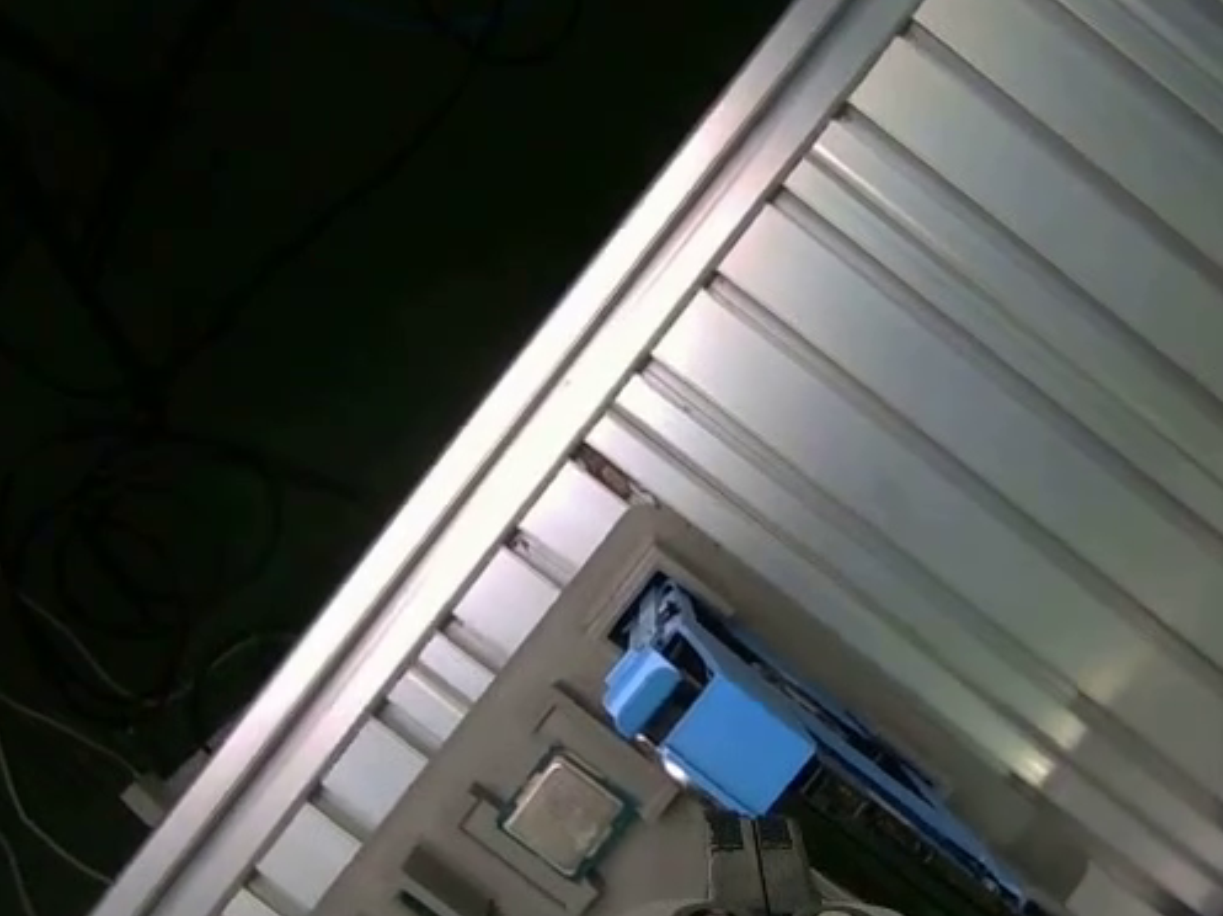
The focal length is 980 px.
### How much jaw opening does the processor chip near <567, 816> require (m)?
approx. 0.035 m

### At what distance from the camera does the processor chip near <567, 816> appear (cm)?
approx. 33.8 cm

